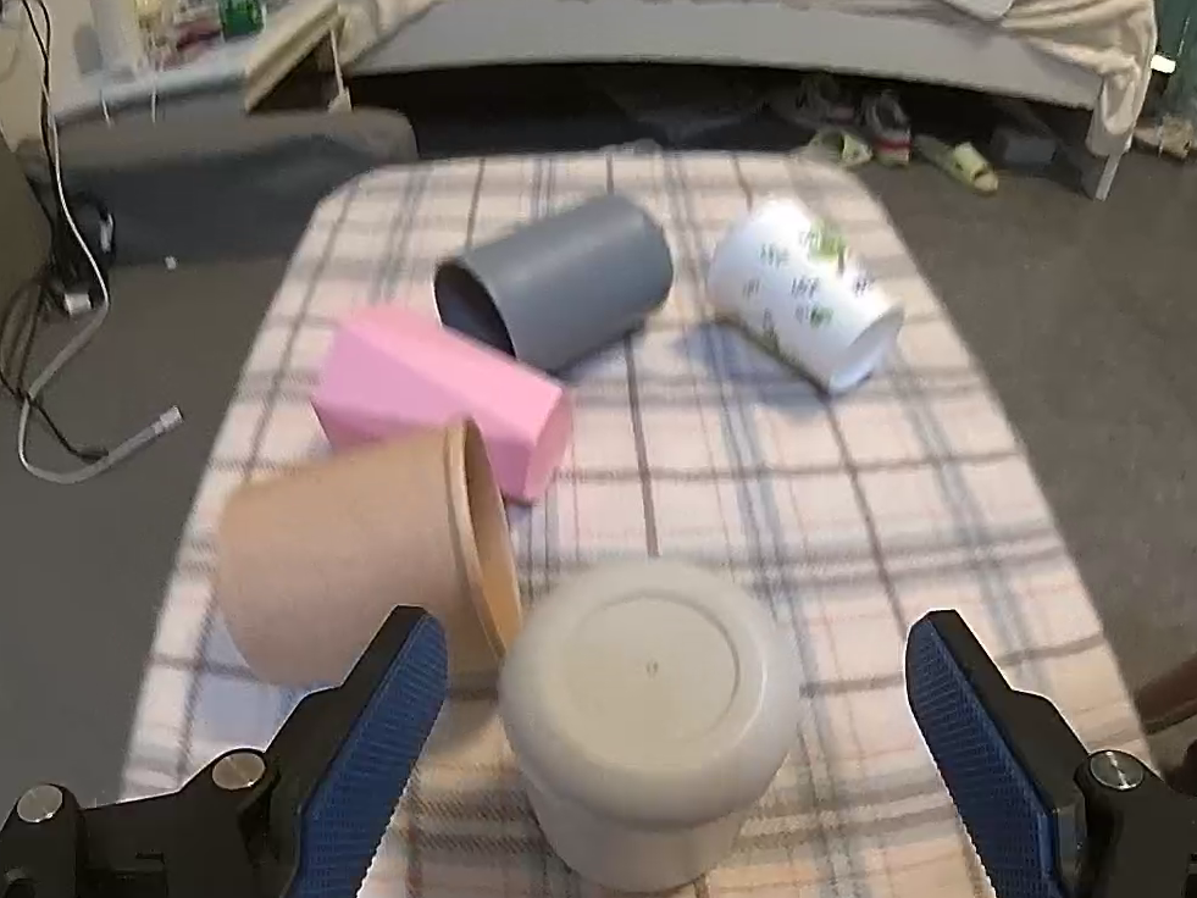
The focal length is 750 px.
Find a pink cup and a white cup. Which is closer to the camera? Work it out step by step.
Pink cup: at (399, 372), depth ≈ 28.2 cm
White cup: at (786, 272), depth ≈ 34.8 cm
Depths: 28.2 < 34.8
Answer: pink cup
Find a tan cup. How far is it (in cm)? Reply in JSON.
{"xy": [366, 532], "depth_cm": 20.6}
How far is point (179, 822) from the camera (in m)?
0.062
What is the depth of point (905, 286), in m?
0.439
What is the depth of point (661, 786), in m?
0.143
